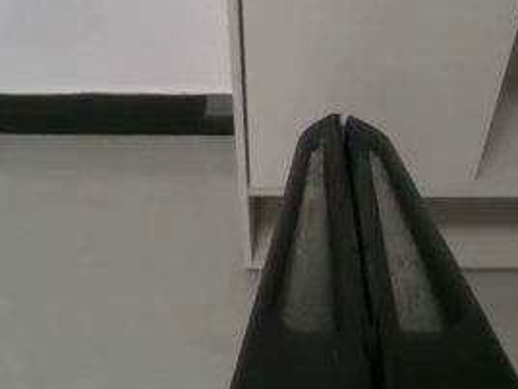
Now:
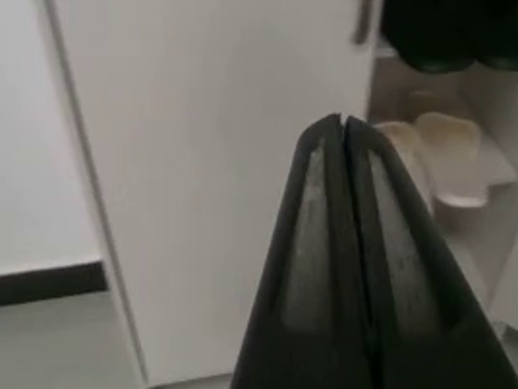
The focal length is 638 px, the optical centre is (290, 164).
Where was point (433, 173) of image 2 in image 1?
out of view
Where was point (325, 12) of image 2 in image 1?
out of view
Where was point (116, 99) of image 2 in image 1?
out of view
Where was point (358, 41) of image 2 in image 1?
out of view
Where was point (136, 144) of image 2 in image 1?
out of view
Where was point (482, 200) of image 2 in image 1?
out of view
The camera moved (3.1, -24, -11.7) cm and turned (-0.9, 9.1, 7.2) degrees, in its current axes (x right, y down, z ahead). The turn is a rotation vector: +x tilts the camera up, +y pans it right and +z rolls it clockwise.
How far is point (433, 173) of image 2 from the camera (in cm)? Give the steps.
Same point in image 1: out of view, so can't triangulate
Depth by eye ~ 74.7 cm
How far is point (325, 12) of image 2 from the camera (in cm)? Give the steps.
Same point in image 1: out of view, so can't triangulate
Depth by eye ~ 47.1 cm
